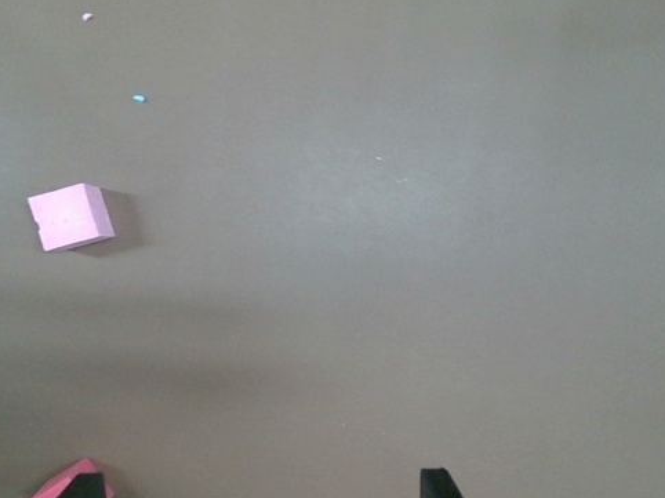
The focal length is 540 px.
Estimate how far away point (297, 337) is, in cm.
65.0
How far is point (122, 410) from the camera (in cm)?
65.1
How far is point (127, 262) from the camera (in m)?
0.64
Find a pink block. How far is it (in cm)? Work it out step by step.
Location: (71, 217)
Opposite edges: (39, 226), (105, 207)
Span in pixels = √((105 - 39)² + (226 - 207)²) = 69 px
Real span ≈ 7.2 cm
Depth = focal length · real span / span in pixels = 540 · 7.2 / 69 = 56.3 cm
